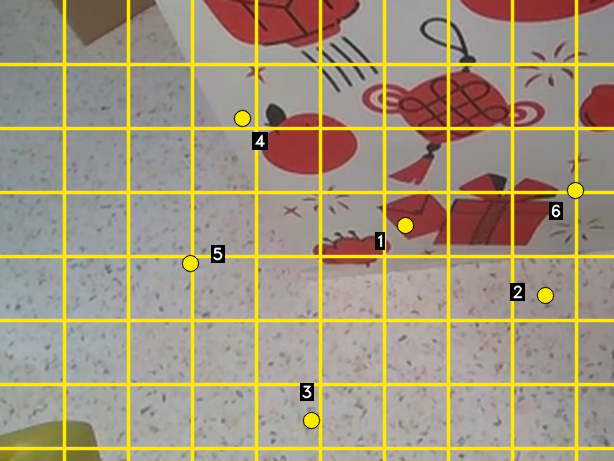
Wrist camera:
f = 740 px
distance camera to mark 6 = 30.0 cm
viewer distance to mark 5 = 40.3 cm
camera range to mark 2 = 34.2 cm
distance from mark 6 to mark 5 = 20.6 cm
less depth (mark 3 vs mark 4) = mark 4
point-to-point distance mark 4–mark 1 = 9.6 cm
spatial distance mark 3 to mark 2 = 12.4 cm
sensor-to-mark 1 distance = 32.7 cm
